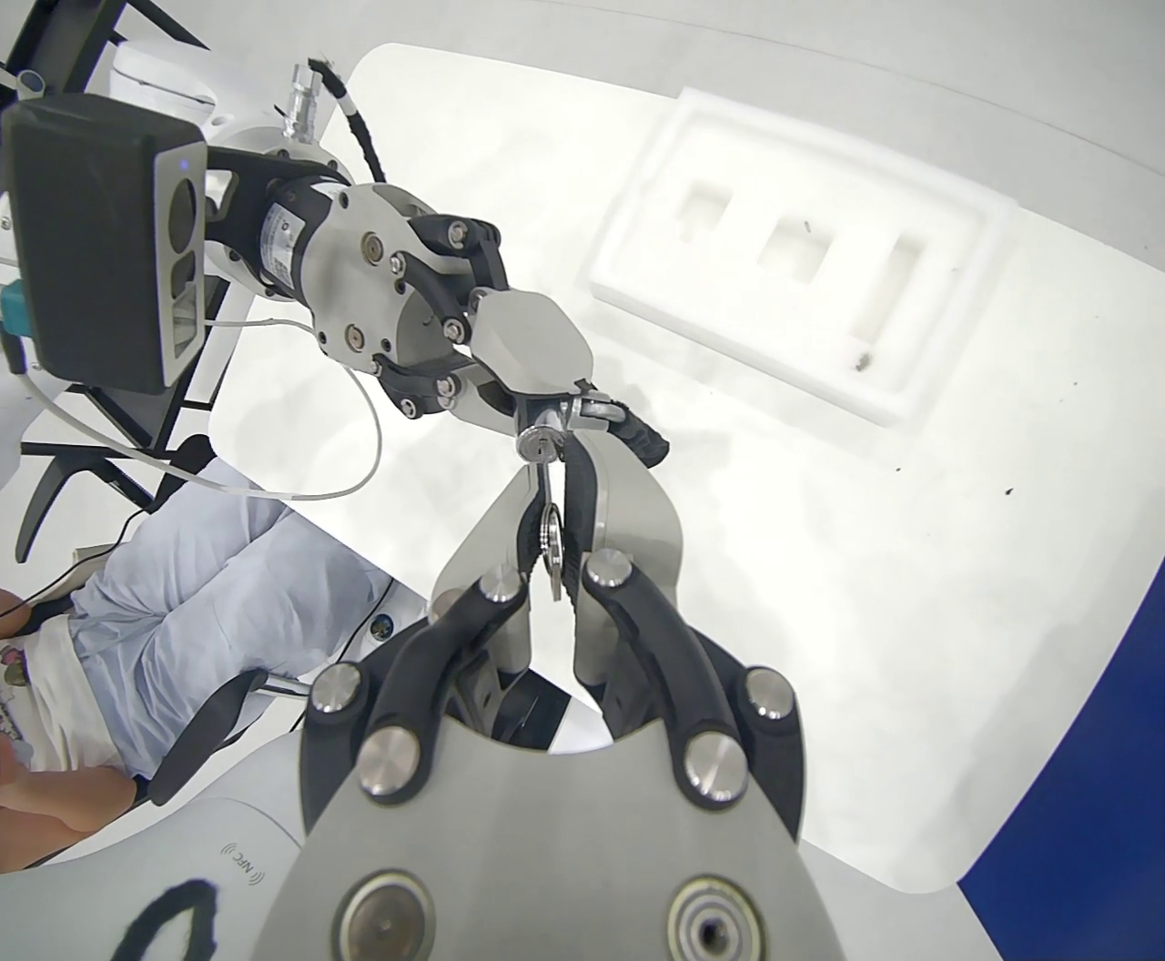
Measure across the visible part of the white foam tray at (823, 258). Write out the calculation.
Actual size: about 32.3 cm
Edges: (632, 172), (967, 322)
Size in the image = sqrt((967 - 632)^2 + (322 - 172)^2) = 367 px
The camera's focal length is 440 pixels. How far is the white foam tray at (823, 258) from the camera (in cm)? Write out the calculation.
Depth = focal length * actual size / size in the image = 440 * 32.3 / 367 = 38.7 cm
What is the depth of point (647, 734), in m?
0.062
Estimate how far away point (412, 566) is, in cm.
50.6
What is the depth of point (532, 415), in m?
0.167
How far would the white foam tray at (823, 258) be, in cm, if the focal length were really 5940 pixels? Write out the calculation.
Depth = focal length * actual size / size in the image = 5940 * 32.3 / 367 = 522.8 cm
